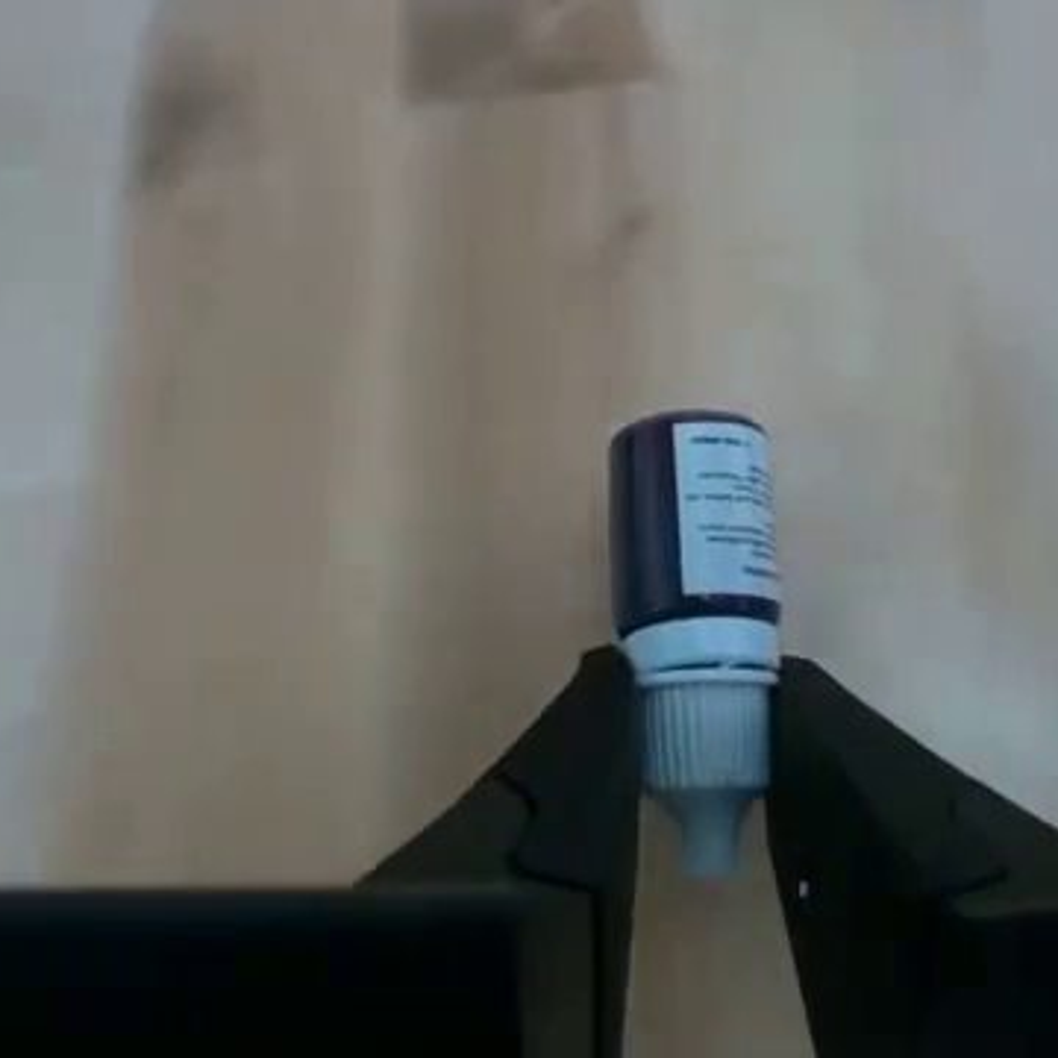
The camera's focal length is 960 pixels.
**How far is the small bottle at <692, 486> from where the picture was taken, in centimetres? No need to be exact.**
10

**Tell me the actual length of the small bottle at <692, 486>. (in centimetres) No need to be exact.**
5

